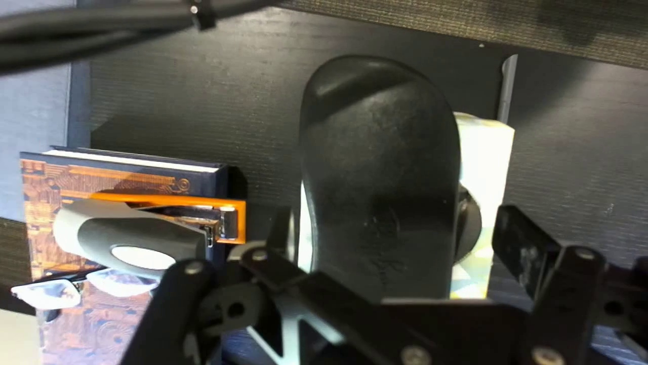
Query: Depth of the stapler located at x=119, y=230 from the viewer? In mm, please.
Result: I'd estimate 227 millimetres.
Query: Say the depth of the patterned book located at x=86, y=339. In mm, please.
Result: Around 334 millimetres.
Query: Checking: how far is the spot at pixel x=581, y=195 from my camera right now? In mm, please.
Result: The spot at pixel x=581, y=195 sits about 327 millimetres away.
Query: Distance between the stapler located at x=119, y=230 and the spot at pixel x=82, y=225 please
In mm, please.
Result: It's about 32 millimetres.
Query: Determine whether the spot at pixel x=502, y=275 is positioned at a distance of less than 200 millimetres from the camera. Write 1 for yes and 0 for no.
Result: 0
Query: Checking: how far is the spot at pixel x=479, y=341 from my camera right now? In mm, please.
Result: The depth is 83 millimetres.
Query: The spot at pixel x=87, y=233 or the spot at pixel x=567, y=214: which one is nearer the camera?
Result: The spot at pixel x=87, y=233, by the look of it.
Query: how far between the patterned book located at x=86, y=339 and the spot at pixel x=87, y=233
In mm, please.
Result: About 161 millimetres.
